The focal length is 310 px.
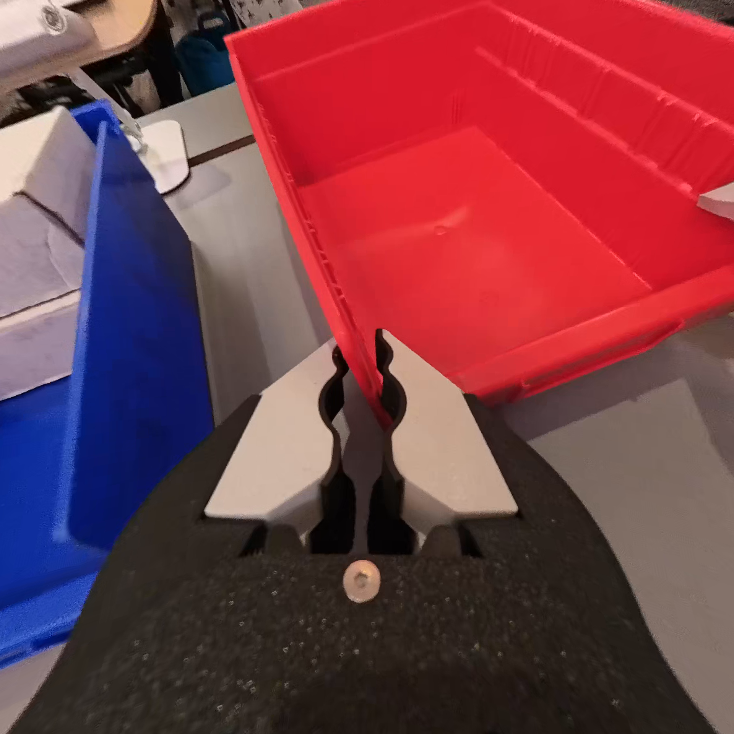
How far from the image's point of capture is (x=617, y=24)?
17.1 centimetres

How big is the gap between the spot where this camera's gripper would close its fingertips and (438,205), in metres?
0.17

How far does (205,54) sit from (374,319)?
7.038 feet

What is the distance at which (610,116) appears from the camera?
0.19m

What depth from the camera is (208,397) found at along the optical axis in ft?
0.67

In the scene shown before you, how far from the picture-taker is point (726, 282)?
0.13 m

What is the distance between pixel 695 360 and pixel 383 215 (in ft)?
0.76

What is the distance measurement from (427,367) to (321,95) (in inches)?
10.72

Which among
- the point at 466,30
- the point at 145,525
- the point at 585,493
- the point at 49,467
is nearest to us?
the point at 145,525

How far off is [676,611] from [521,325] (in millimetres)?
151

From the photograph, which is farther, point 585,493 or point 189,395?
point 189,395

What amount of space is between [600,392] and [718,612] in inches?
3.95

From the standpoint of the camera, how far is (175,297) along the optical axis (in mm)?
209

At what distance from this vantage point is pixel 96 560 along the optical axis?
0.571ft

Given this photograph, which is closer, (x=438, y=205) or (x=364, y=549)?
(x=364, y=549)

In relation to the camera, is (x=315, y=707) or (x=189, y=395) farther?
(x=189, y=395)

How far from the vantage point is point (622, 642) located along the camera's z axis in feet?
0.15

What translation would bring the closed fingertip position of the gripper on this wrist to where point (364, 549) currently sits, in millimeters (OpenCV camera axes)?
(-1, 108, 5)

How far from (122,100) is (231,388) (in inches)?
88.30

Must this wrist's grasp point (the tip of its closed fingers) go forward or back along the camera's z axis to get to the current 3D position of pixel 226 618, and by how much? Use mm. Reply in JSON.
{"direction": "back", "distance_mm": 107}

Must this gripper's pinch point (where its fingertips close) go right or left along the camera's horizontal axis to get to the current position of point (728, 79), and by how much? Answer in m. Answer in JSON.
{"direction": "right", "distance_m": 0.164}

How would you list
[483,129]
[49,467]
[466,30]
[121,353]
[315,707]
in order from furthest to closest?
1. [483,129]
2. [466,30]
3. [49,467]
4. [121,353]
5. [315,707]

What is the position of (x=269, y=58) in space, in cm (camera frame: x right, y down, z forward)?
(-7.2, -22.8, 22.8)

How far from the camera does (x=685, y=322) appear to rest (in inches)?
5.41

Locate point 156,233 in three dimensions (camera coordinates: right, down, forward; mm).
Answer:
(-147, -93, 214)

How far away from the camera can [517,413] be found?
0.18 m

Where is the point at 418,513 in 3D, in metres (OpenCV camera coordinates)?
(0.012, 0.033, 0.070)
